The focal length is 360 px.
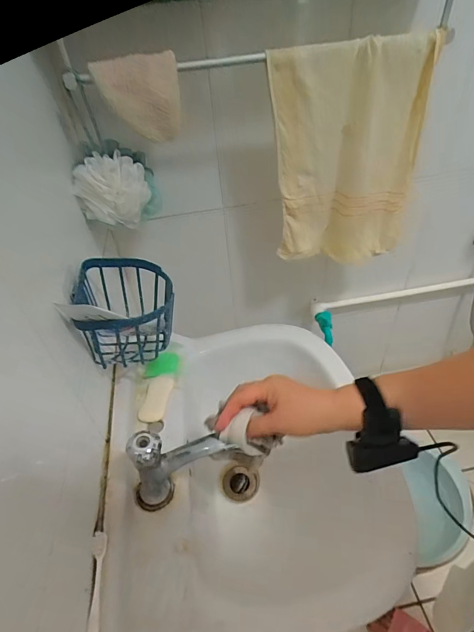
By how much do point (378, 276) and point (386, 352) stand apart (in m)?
0.409

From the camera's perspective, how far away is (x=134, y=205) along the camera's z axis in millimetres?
578

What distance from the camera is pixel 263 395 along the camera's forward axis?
0.404m

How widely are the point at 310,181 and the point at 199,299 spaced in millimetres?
434

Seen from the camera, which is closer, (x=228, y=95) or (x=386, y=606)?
(x=386, y=606)

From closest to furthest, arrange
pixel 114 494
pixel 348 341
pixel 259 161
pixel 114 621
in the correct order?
pixel 114 621
pixel 114 494
pixel 259 161
pixel 348 341

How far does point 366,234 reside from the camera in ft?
2.463

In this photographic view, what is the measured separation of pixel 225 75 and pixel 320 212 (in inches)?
11.68

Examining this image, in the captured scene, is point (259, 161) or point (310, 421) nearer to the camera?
point (310, 421)

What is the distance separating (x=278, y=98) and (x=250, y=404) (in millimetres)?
486

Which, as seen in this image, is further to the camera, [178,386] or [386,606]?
[178,386]

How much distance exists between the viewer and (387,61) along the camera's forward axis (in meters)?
0.510

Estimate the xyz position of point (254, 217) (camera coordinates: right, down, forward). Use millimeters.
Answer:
(40, -227, 824)

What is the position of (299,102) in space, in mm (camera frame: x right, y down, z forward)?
(103, -352, 594)

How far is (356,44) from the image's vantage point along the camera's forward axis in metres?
0.505

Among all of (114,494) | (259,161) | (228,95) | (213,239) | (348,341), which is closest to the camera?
(114,494)

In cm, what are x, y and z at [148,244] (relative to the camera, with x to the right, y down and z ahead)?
(-20.1, -16.2, 81.9)

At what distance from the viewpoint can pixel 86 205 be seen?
576 millimetres

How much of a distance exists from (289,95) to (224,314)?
0.574 metres

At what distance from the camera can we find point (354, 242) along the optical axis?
2.493 feet

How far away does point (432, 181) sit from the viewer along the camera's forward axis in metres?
0.820

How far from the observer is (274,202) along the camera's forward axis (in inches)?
31.45

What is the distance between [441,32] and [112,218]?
56.4 cm
